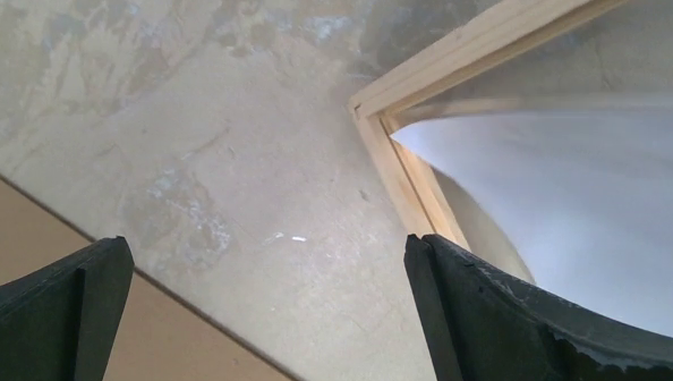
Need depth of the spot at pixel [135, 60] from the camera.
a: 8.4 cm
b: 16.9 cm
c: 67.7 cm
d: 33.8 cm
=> d
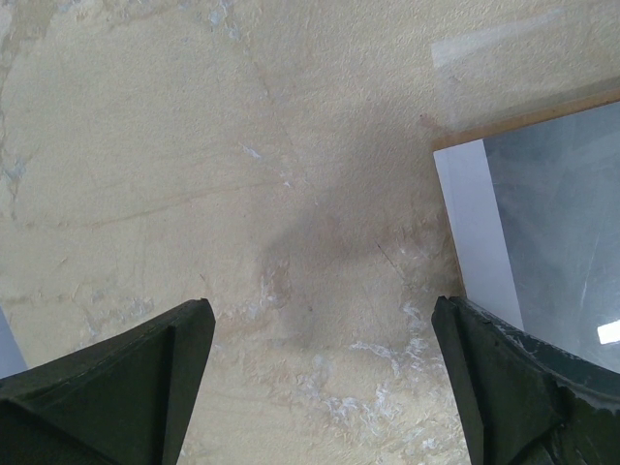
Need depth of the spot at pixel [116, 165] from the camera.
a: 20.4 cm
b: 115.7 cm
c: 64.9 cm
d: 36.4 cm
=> a
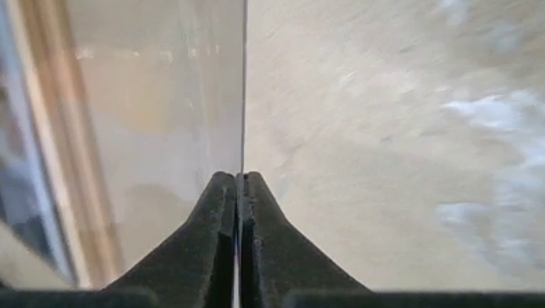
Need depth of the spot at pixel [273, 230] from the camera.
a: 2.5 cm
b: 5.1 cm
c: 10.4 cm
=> c
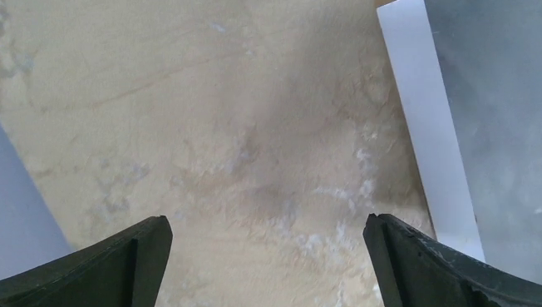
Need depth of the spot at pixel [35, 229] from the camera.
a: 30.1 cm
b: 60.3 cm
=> a
